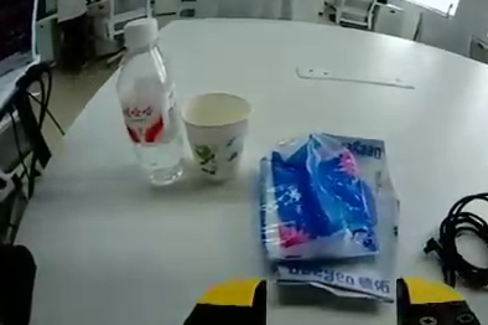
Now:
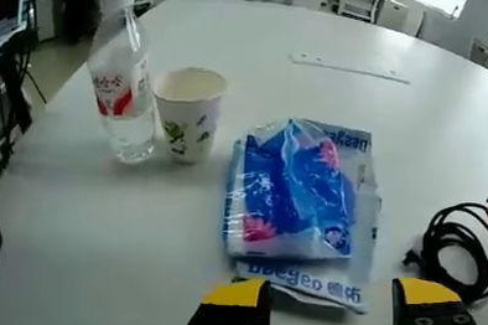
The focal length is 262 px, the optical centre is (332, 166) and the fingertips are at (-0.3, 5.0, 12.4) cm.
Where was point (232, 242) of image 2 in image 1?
[270, 249]
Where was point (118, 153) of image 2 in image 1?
[150, 176]
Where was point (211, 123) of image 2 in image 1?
[239, 144]
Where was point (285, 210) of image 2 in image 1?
[316, 217]
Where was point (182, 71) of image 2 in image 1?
[206, 97]
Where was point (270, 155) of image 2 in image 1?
[295, 169]
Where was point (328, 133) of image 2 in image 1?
[345, 144]
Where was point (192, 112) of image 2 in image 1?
[222, 135]
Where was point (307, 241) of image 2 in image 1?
[339, 242]
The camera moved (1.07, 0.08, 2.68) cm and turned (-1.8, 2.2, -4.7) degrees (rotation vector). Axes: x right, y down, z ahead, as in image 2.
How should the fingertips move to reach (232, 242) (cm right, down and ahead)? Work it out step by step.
In image 1: (270, 249)
Lens distortion: too large to triangulate
Depth by eye ≈ 18.0 cm
Right of the camera ≈ -7.5 cm
Down from the camera ≈ 5.7 cm
Offset = (right, down, depth) − fingertips = (-7.5, 5.7, 18.0) − (-0.3, 5.0, 12.4) = (-7.2, 0.7, 5.6) cm
Between the fingers? no
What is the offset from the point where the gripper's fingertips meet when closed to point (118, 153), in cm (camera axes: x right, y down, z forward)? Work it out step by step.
In image 1: (150, 176)
Lens distortion: too large to triangulate
Depth by eye ≈ 20.2 cm
Right of the camera ≈ -22.0 cm
Down from the camera ≈ -1.4 cm
Offset = (right, down, depth) − fingertips = (-22.0, -1.4, 20.2) − (-0.3, 5.0, 12.4) = (-21.7, -6.4, 7.8) cm
Between the fingers? no
